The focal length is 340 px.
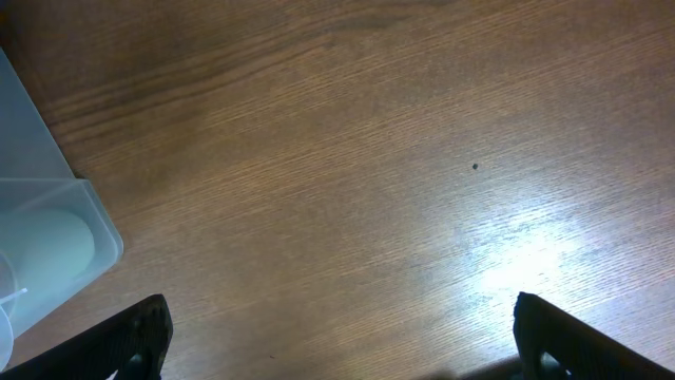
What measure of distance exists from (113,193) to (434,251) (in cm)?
27.2

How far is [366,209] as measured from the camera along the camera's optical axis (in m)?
0.286

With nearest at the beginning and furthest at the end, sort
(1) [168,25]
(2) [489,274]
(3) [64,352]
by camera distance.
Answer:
(3) [64,352]
(1) [168,25]
(2) [489,274]

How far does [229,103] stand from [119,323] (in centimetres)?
22.5

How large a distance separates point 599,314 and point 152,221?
0.396m

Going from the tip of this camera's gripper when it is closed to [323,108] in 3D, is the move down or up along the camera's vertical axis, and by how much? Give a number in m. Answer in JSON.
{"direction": "up", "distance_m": 0.100}

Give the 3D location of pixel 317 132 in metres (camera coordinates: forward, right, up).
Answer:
(0.278, -0.013, 0.046)

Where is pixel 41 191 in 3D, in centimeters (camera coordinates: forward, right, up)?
(27.7, -24.0, -0.2)

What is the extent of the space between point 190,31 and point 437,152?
219mm

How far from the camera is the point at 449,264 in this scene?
0.293 metres

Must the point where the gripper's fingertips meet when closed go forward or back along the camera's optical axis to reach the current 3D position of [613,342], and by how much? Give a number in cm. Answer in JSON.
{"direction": "back", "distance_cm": 2.8}

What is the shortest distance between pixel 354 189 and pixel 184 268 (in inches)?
6.26

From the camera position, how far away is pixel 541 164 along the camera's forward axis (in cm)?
28.5

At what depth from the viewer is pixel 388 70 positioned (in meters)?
0.273

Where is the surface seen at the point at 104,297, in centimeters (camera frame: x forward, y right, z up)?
(29.0, -19.6, -9.3)

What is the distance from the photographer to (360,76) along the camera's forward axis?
10.77 inches

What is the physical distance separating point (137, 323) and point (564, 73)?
0.331 m

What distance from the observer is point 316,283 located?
293 mm

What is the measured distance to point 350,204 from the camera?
28.5 cm

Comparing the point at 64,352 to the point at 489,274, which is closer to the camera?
the point at 64,352

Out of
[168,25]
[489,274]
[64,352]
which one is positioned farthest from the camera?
[489,274]

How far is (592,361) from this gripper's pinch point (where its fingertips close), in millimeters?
58

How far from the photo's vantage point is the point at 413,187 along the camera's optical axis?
0.934ft

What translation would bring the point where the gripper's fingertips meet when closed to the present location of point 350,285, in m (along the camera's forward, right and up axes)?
(0.199, 0.014, -0.048)

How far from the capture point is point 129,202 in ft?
0.922

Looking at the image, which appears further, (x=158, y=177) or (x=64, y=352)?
(x=158, y=177)

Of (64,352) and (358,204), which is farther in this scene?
(358,204)
